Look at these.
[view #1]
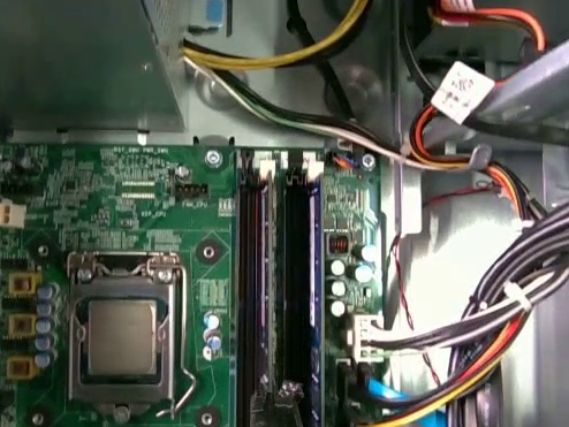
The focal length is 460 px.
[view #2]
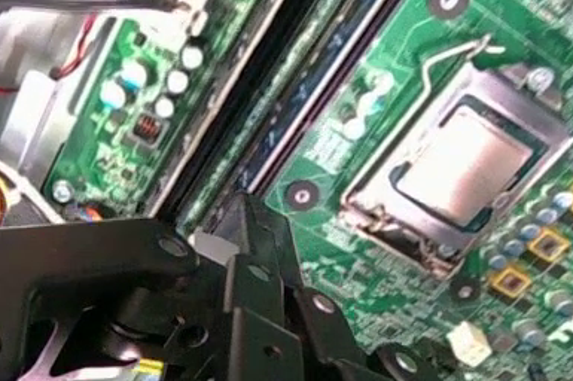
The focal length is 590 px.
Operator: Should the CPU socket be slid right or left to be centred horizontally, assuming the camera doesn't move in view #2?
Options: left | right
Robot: left
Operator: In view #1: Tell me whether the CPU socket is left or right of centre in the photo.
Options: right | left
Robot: left
